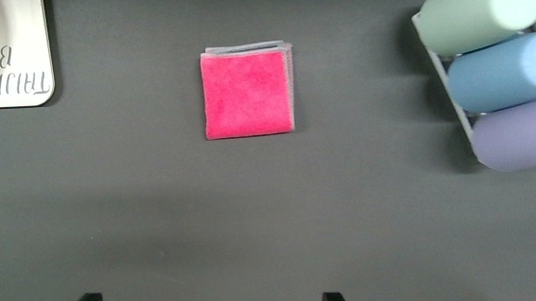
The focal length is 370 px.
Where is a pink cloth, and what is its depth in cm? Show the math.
Position in the image: (245, 78)
Edges: (245, 46), (252, 135)
Apparent span = √((252 - 245)² + (135 - 46)²) = 89 px
Actual span ≈ 12.1 cm
Distance from the camera = focal length × actual span / apparent span = 370 × 12.1 / 89 = 50.3 cm
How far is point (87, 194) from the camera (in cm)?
57.1
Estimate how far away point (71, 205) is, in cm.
57.6
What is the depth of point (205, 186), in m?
0.553
